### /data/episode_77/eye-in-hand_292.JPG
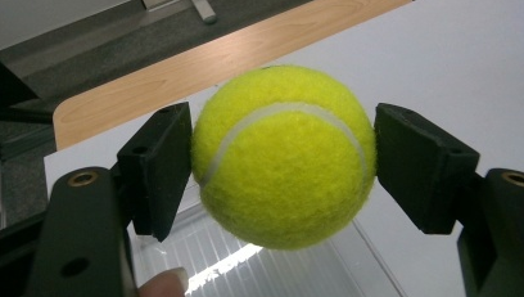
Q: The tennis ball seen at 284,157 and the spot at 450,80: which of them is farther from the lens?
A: The spot at 450,80, by depth.
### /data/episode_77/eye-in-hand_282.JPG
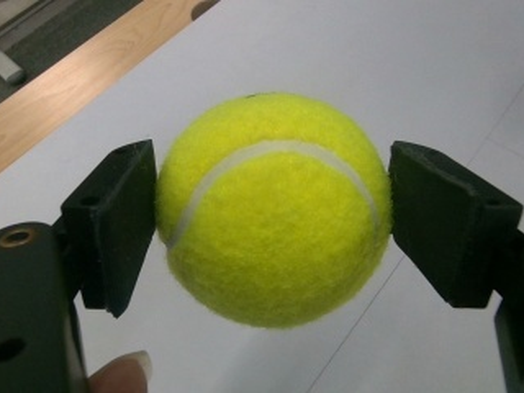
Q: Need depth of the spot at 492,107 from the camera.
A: The camera is 31.2 centimetres from the spot at 492,107.
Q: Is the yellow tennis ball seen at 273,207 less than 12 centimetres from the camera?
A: Yep.
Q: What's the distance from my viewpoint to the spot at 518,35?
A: Depth: 35.1 centimetres.
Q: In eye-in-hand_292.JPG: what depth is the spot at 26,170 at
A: About 109.2 centimetres.
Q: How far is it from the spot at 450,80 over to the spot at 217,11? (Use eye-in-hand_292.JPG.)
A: Somewhere around 147.5 centimetres.
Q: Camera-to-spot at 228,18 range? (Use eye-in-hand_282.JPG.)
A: 37.6 centimetres, roughly.
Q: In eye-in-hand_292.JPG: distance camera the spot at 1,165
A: Around 111.0 centimetres.
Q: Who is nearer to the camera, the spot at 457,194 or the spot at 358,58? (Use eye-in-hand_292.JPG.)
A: The spot at 457,194, by the look of it.
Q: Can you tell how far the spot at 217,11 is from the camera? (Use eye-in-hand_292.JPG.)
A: The spot at 217,11 sits about 153.1 centimetres away.
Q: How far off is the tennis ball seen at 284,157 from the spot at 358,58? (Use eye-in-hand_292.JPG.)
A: approx 30.5 centimetres
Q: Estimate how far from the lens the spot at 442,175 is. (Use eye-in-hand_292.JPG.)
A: That's 7.0 centimetres.
